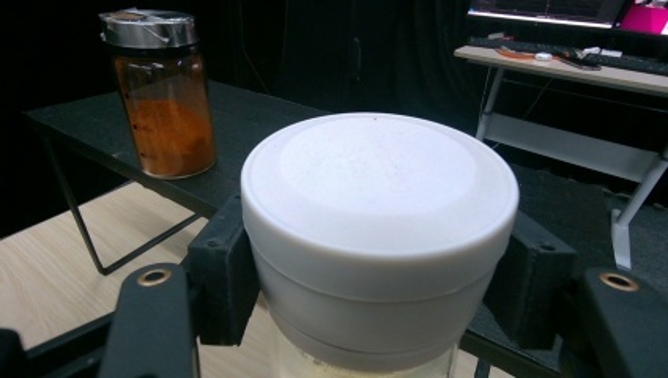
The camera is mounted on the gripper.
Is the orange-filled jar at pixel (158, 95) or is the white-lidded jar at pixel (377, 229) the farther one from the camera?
the orange-filled jar
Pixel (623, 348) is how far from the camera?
approx. 0.049 m
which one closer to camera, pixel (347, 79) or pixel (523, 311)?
pixel (523, 311)
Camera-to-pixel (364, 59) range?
approx. 1.842 m
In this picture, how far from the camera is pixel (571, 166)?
approx. 2.205 m
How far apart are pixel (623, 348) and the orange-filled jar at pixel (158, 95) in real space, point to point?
approx. 0.240 m
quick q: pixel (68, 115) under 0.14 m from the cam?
no
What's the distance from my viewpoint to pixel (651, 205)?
approx. 2.094 m
